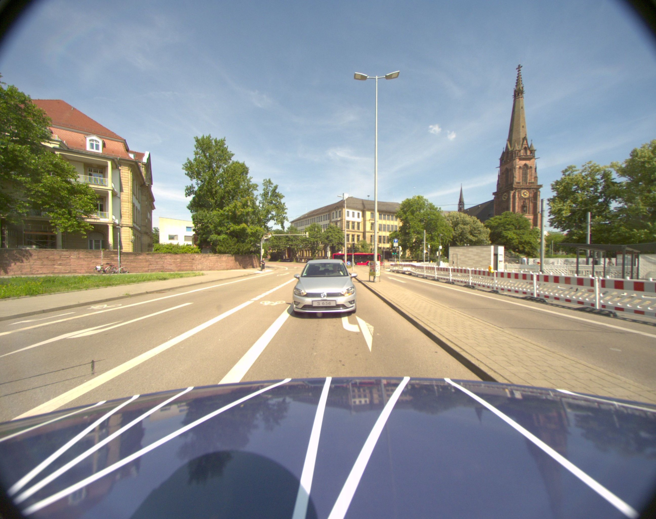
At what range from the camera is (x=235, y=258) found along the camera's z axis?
34.7 metres

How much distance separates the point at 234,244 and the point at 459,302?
105ft

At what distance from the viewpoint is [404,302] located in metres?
8.12

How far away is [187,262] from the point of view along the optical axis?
27877mm

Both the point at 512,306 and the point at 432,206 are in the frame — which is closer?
the point at 512,306

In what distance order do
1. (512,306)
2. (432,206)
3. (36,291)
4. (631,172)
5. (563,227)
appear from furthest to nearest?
(432,206)
(563,227)
(631,172)
(36,291)
(512,306)

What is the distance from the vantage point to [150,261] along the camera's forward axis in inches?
982

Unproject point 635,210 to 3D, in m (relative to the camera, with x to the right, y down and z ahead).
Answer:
(47.02, -7.91, 35.38)

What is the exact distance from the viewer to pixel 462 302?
886 centimetres

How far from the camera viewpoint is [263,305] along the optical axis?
8.62m

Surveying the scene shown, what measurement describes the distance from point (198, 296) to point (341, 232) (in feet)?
207

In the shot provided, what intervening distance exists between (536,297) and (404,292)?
195 inches

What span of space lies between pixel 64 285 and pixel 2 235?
934 inches

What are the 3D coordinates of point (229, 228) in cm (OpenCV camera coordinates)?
(-1511, -502, 3479)

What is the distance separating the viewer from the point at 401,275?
23902 millimetres

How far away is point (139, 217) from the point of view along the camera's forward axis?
4126cm

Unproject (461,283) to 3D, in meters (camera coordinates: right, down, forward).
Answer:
(8.28, 1.32, 14.46)

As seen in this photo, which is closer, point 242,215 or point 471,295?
point 471,295

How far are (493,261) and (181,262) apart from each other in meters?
32.6

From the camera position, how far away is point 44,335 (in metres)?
5.52

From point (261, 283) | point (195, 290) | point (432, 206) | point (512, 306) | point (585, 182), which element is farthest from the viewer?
point (432, 206)

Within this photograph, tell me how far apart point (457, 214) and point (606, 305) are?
70677 millimetres

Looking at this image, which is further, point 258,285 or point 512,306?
point 258,285
